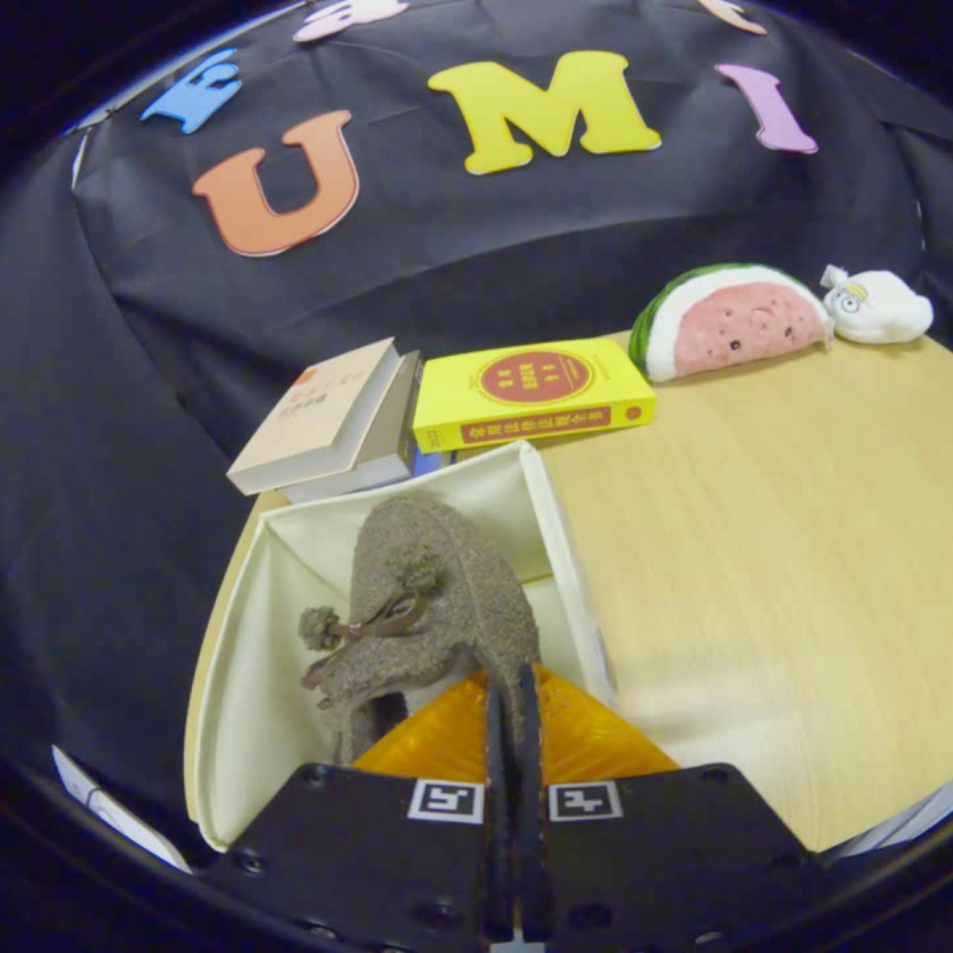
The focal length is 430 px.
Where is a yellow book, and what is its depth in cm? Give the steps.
Pixel: (524, 392)
Endpoints: (416, 407), (642, 377)
Apparent size = √((642 − 416)² + (407 − 377)²) = 228 px
Physical size ≈ 26.3 cm
Distance from the camera = focal length × physical size ÷ apparent size = 430 × 26.3 ÷ 228 = 49.6 cm
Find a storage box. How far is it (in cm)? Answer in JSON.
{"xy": [507, 498], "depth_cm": 24.2}
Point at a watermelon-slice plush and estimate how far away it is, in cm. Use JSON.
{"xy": [736, 313], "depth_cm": 44.4}
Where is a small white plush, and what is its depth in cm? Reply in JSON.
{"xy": [871, 322], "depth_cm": 43.8}
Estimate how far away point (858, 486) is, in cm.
32.3
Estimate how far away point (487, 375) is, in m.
0.502
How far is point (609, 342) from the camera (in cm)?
56.0
